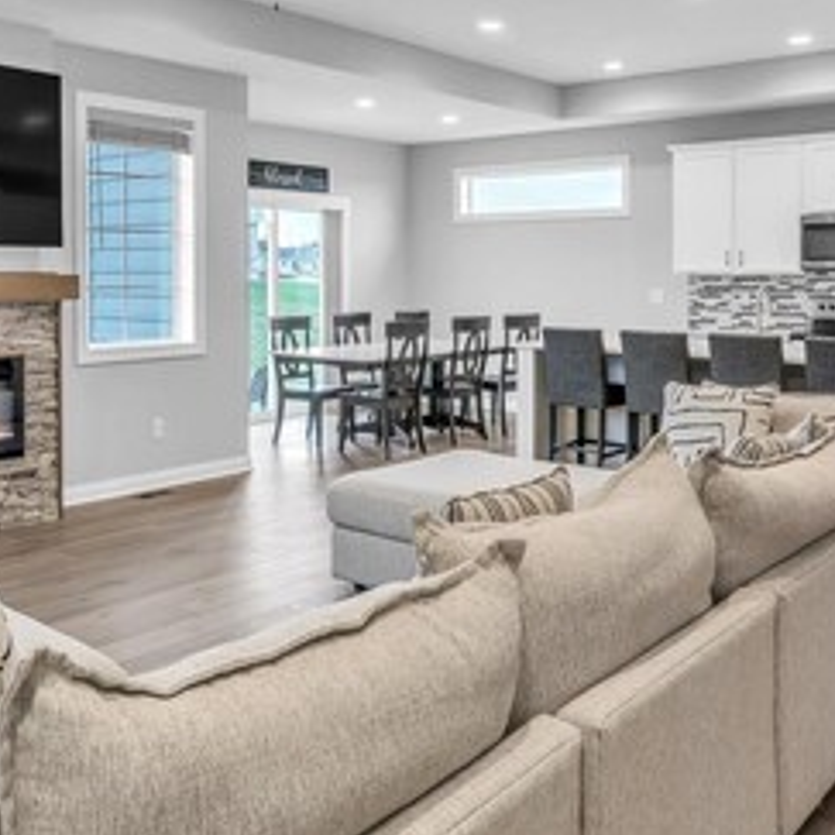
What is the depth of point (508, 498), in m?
2.149
